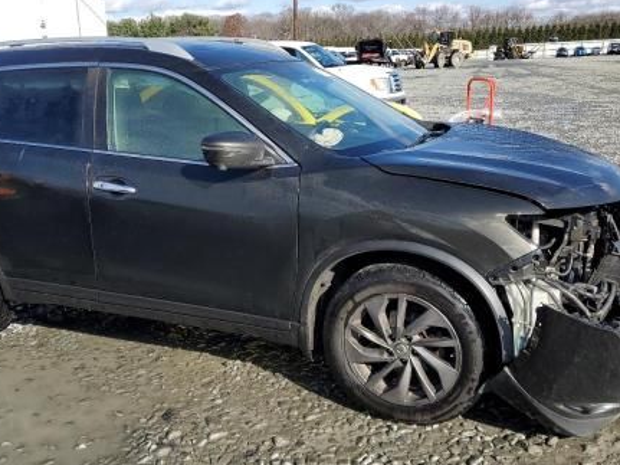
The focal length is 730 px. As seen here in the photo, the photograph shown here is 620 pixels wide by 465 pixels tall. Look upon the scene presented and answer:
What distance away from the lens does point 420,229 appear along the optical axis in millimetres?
3260

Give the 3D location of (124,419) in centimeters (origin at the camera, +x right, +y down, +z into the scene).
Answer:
(-93, 94, 361)

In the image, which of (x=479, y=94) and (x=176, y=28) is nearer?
(x=479, y=94)

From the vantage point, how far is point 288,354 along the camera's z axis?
14.3 ft

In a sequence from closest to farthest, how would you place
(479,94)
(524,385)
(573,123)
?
1. (524,385)
2. (573,123)
3. (479,94)

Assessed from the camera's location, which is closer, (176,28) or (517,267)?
(517,267)

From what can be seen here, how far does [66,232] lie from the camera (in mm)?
4013

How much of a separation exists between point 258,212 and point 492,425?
60.1 inches

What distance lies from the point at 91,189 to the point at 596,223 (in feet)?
8.49

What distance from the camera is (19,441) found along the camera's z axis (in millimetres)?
3428

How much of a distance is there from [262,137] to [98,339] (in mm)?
1927

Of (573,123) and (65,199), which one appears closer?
(65,199)

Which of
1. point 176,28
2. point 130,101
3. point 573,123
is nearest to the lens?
point 130,101

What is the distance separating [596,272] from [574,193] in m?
0.53

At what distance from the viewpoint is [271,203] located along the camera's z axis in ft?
11.5

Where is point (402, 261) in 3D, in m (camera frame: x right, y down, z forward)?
(0.43, 0.13, 3.39)

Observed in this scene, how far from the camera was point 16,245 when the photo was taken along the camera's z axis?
13.8 ft

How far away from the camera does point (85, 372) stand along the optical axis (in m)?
4.14

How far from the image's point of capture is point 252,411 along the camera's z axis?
3.69 m

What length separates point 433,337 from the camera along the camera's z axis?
3363 millimetres

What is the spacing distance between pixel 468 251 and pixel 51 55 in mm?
2628

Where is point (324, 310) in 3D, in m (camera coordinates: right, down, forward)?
(0.07, 0.38, 3.60)

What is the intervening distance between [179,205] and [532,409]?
1933 mm
